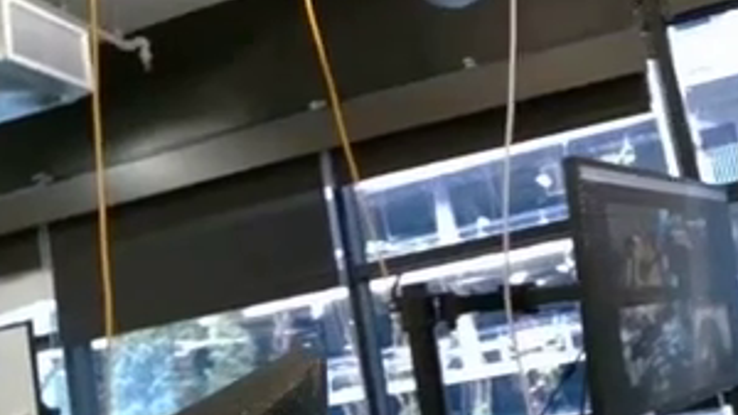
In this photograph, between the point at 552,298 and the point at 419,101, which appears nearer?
the point at 552,298

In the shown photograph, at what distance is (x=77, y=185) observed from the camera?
3813mm

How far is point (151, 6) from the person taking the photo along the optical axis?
3.741 m

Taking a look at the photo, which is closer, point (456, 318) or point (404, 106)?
point (456, 318)

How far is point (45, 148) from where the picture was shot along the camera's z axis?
3.892 metres

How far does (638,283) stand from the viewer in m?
1.103

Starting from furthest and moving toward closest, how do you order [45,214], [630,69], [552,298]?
[45,214] > [630,69] > [552,298]

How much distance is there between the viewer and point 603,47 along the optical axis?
3268 mm

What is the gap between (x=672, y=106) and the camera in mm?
3198

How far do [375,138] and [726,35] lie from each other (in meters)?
1.564

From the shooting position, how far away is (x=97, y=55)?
3.922m

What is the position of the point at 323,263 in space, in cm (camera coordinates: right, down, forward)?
(-18.4, 24.8, 350.8)

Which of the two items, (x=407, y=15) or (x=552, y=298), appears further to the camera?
(x=407, y=15)

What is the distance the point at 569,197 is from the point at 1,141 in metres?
3.544

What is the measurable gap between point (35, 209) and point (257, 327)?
3.881 ft

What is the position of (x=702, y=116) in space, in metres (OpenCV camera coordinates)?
(1.414, -0.388, 3.236)

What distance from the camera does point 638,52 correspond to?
126.55 inches

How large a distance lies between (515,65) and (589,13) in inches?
14.98

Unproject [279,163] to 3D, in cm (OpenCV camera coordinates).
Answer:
(-38.2, -19.2, 362.4)

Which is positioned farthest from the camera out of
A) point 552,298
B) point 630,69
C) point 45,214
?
point 45,214

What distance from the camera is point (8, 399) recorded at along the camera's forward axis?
3.563m

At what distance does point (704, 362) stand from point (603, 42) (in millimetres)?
2278

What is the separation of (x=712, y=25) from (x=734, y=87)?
0.918 feet
